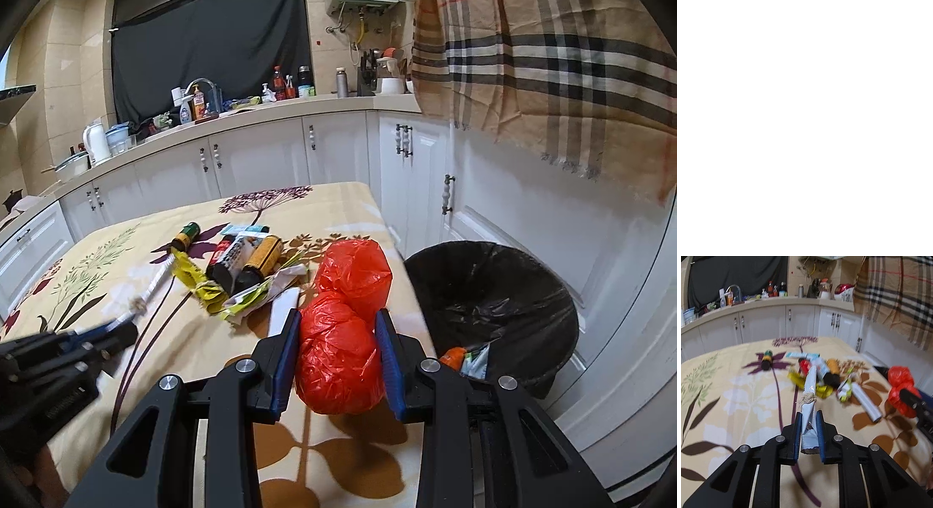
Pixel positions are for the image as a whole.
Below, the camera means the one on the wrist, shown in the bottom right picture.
hey which is further back, the floral table near (733,391) or the silvery wrapper near (810,405) the floral table
Need depth of the spot at pixel (768,442) from the camera. In millimetres, please. No need to be exact. Spell it out. seventy millimetres
How far do you reckon the floral table near (733,391) is from the silvery wrapper near (810,405)? In millimetres, please. No need to be exact. Spell it out. one hundred sixty-eight millimetres
